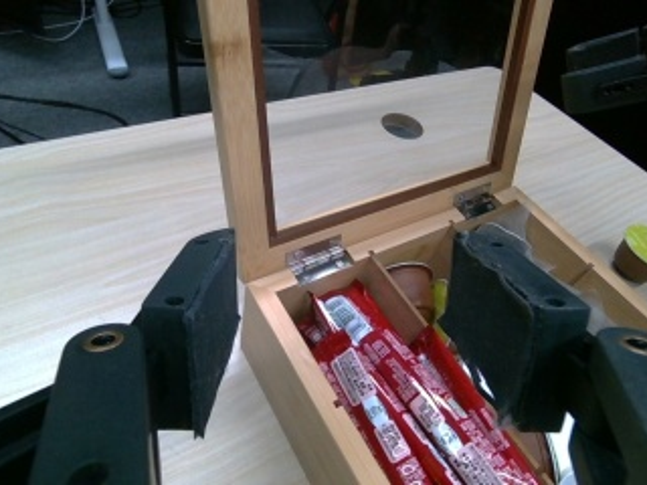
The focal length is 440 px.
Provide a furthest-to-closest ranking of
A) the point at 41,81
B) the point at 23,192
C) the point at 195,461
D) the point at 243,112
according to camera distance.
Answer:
1. the point at 41,81
2. the point at 23,192
3. the point at 195,461
4. the point at 243,112

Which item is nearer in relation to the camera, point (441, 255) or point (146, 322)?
point (146, 322)

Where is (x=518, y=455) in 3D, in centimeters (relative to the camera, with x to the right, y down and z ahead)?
(9.0, 9.9, 20.5)

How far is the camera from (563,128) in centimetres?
57.1

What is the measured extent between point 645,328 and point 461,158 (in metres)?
0.16

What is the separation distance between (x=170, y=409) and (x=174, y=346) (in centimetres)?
1.3

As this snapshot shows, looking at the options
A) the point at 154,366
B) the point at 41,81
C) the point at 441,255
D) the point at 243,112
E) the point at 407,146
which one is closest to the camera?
the point at 154,366

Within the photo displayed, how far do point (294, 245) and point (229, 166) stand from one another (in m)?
0.06

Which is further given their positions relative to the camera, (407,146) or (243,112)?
(407,146)

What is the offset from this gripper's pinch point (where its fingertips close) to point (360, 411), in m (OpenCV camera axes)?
(0.012, 0.073, 0.095)

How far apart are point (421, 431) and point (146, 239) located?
0.24 meters

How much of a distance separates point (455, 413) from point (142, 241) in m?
0.25

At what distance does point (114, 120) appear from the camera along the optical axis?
1.37 meters

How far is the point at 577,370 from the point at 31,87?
5.725 feet

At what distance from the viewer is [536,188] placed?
1.562 ft

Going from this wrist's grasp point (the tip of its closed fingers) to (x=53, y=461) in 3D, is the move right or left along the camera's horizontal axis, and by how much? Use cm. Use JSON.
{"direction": "left", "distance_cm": 3.5}

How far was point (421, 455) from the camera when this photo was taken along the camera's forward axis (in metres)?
0.20

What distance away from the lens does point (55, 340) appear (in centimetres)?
27.3

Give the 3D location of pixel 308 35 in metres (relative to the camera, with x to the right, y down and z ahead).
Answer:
(-0.007, -0.097, 0.204)

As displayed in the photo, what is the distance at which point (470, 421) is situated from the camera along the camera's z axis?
210mm

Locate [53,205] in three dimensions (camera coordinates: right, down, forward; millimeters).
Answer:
(-216, -30, 342)

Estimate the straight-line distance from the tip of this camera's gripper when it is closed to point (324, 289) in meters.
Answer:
0.15

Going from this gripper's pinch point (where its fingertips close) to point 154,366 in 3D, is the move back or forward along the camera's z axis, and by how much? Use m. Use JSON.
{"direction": "back", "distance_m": 0.042}

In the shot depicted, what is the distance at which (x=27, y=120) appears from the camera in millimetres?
1297

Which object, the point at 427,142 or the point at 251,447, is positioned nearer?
the point at 251,447

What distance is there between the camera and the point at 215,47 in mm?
180

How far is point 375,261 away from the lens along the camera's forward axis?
268mm
